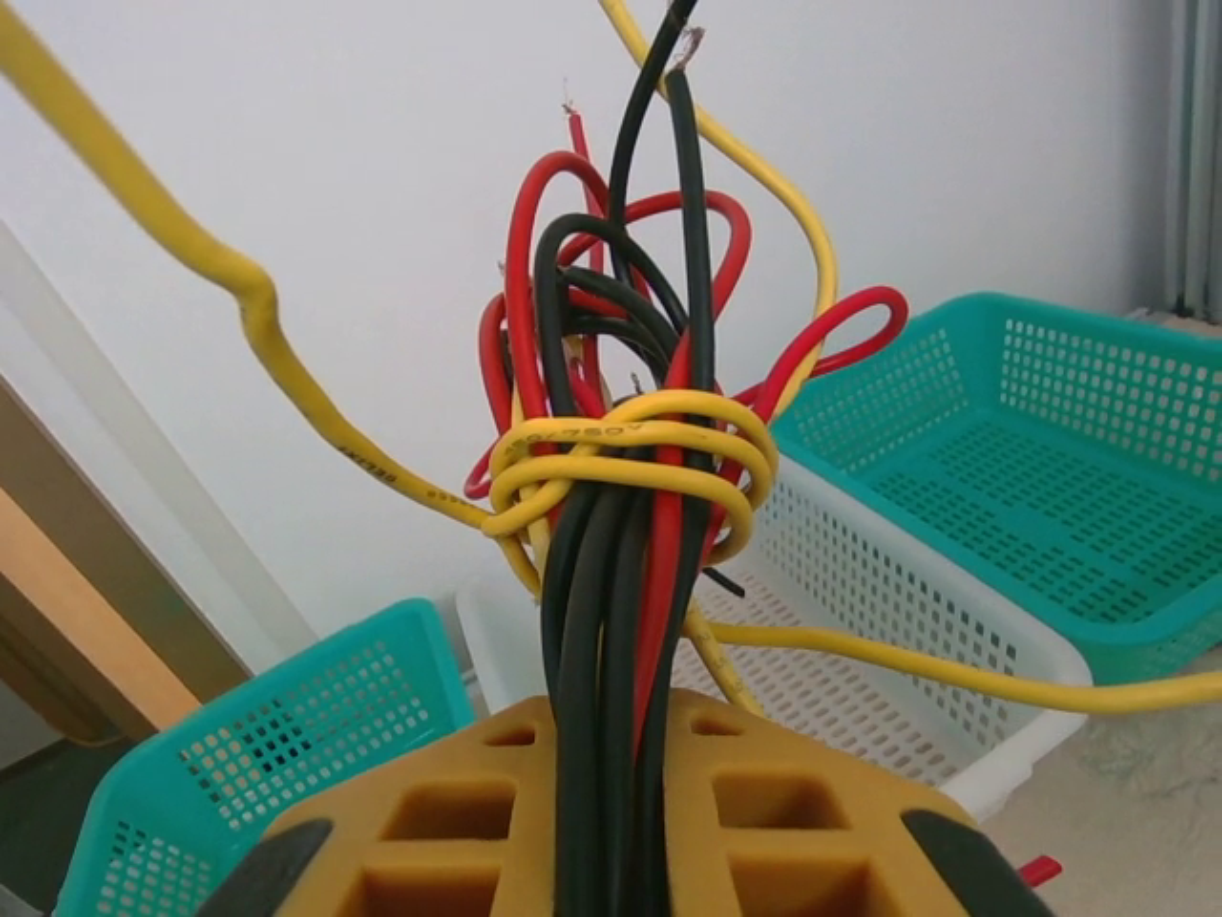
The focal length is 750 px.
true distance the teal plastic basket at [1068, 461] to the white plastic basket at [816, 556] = 23.8 cm
